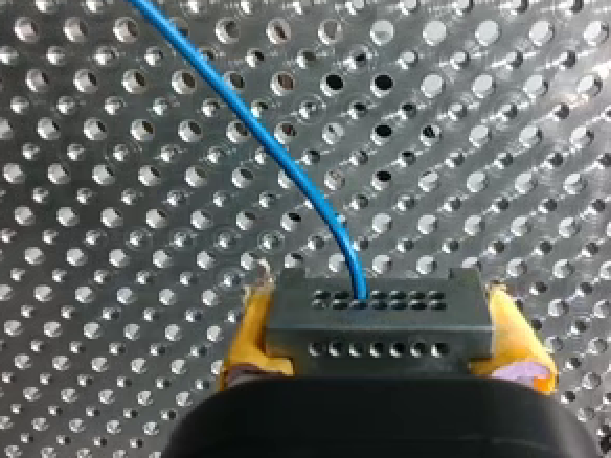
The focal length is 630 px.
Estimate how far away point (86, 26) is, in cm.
24.8
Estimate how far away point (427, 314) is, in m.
0.113
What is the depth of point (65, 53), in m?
0.253
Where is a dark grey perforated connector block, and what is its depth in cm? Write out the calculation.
Position in the image: (413, 331)
Endpoints: (268, 323), (490, 323)
Span in the image = 490 - 268 = 222 px
True span ≈ 3.9 cm
Depth = focal length × true span / span in the image = 630 × 3.9 / 222 = 11.1 cm
